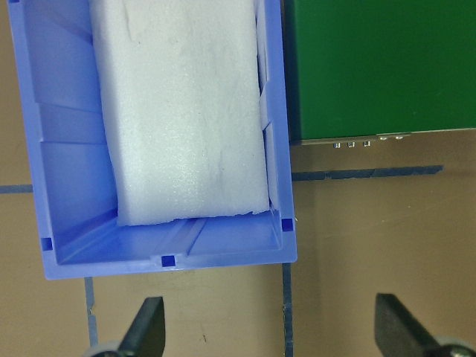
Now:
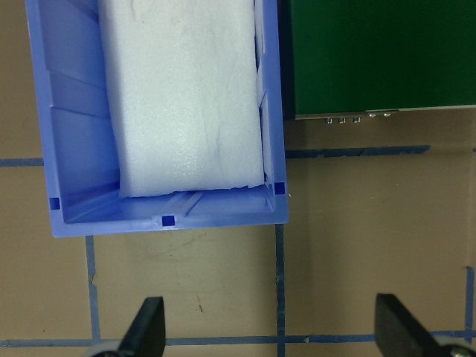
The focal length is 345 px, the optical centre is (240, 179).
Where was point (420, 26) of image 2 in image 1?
[434, 44]
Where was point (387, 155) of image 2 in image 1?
[398, 176]
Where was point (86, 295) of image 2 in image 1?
[85, 326]
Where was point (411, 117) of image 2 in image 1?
[423, 136]
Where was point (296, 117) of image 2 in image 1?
[302, 143]
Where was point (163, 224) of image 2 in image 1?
[163, 264]
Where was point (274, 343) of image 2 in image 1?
out of view
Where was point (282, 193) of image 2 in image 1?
[290, 228]
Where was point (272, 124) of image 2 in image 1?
[278, 156]
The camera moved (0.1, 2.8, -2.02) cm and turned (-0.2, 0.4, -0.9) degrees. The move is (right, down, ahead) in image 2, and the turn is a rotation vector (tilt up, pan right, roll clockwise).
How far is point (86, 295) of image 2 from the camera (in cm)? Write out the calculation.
Match in image 1: (85, 326)
Lens distortion: small
With the camera's turn undone = (85, 326) rotated by (0.2, -0.4, 0.9) degrees = (80, 323)
Shift in y = 323 - 295 = 28 px
Pixels from centre = 323 - 179 = 144 px
Depth = (focal length * move down - pixels from centre * move ahead) / shift = (345 * 2.8 - 144 * (-2.02)) / 28 = (966 - (-290.88)) / 28 = 1256.88 / 28 = 44.9 cm
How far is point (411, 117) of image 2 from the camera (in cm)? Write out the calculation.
Match in image 1: (423, 136)
Lens distortion: small
With the camera's turn undone = (423, 136) rotated by (0.2, -0.4, 0.9) degrees = (421, 138)
Shift in y = 138 - 117 = 21 px
Pixels from centre = 138 - 179 = -41 px
Depth = (focal length * move down - pixels from centre * move ahead) / shift = (345 * 2.8 - (-41) * (-2.02)) / 21 = (966 - 82.82) / 21 = 883.18 / 21 = 42.1 cm
